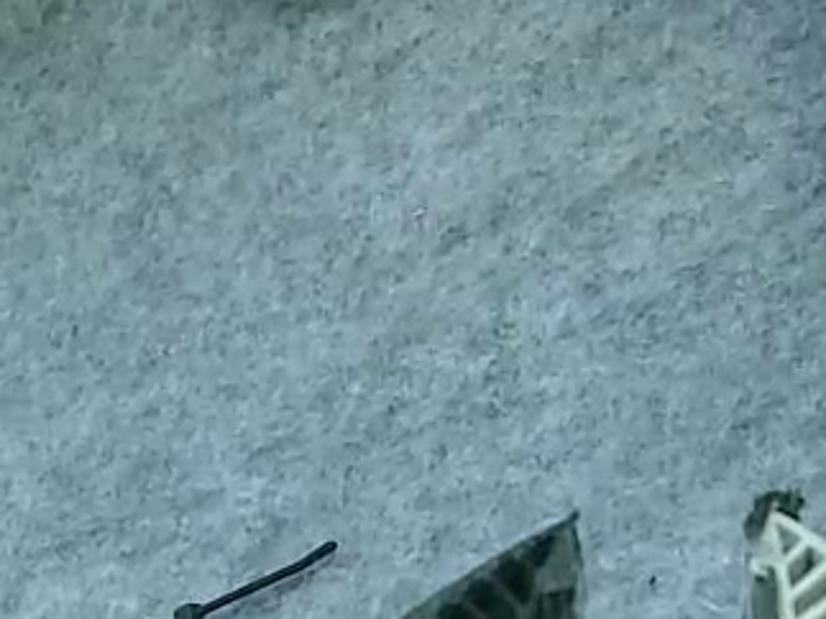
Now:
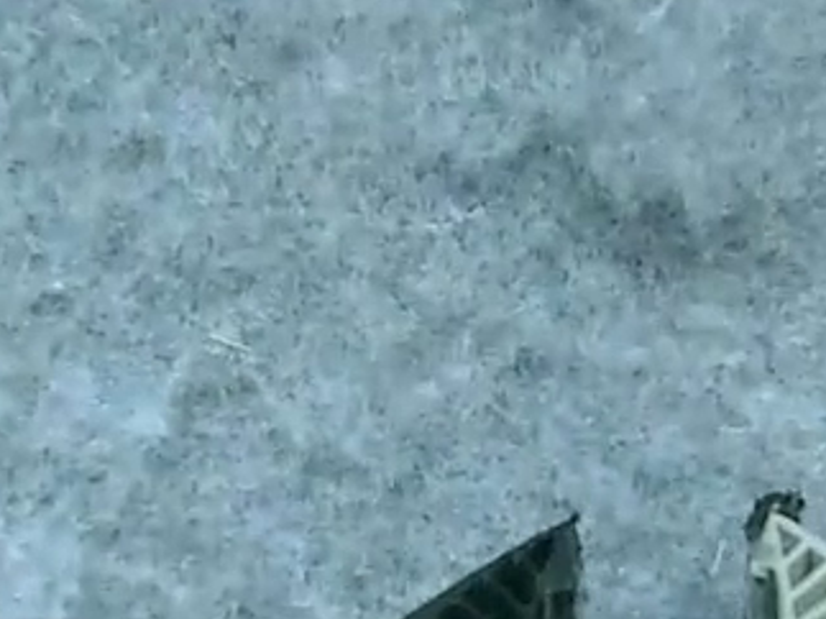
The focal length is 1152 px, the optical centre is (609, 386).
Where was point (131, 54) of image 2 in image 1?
out of view
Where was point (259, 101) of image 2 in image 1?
out of view
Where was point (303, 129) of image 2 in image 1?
out of view
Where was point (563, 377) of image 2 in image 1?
out of view
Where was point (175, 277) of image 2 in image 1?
out of view
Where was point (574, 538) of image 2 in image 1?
on the gripper
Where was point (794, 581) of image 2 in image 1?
on the gripper
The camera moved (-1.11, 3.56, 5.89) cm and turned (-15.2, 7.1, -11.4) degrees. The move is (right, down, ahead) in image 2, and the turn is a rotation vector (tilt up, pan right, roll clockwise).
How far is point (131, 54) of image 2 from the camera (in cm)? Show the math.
In image 1: out of view, so can't triangulate
Depth by eye ≈ 15.1 cm
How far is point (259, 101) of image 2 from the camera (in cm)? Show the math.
In image 1: out of view, so can't triangulate
Depth by eye ≈ 14.7 cm
